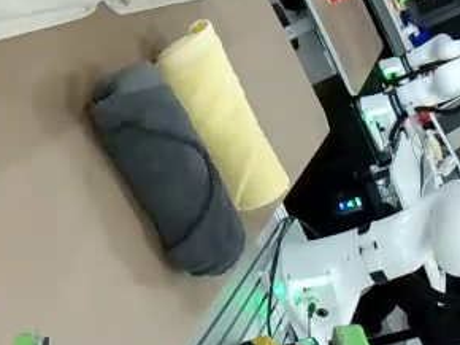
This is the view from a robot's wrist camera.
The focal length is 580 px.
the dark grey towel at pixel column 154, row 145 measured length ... 20 centimeters.
